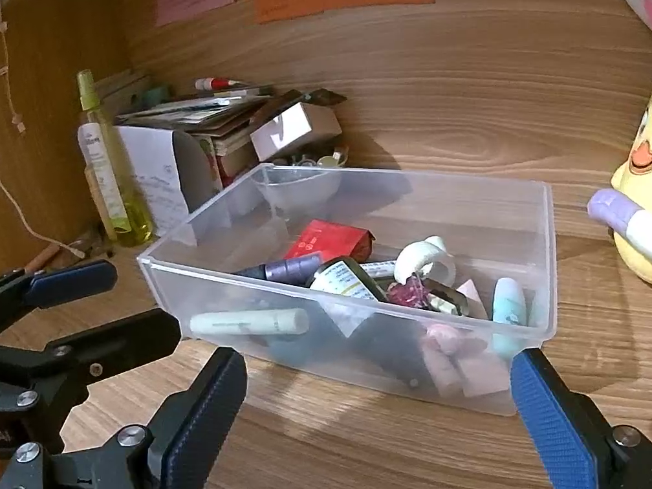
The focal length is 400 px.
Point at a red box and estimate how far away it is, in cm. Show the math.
Location: (335, 240)
Edge pixels: (298, 238), (371, 244)
Apparent span = √((371 - 298)² + (244 - 238)²) = 73 px
Physical span ≈ 6.3 cm
Depth = focal length × physical span / apparent span = 400 × 6.3 / 73 = 34.5 cm
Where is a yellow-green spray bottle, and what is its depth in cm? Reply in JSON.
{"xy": [126, 217], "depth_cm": 40.4}
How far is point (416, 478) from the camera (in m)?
0.18
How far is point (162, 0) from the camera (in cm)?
41.9
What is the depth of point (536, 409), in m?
0.10
